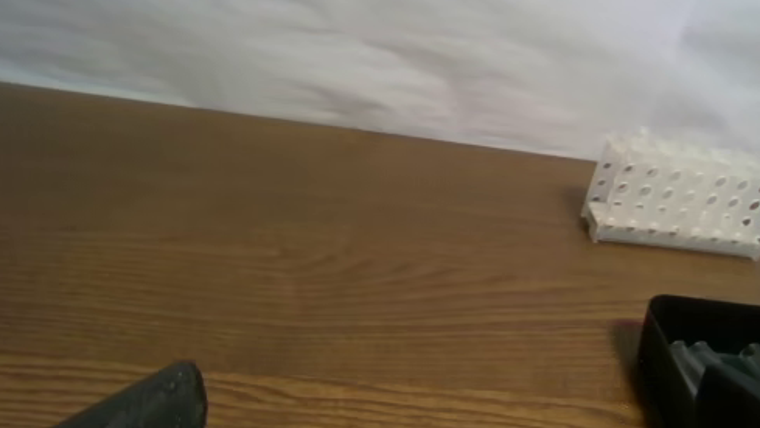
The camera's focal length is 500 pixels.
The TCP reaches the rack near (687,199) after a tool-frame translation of 21.6 cm to the right, 12.8 cm down and 36.2 cm forward.
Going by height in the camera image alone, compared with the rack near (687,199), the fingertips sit lower.
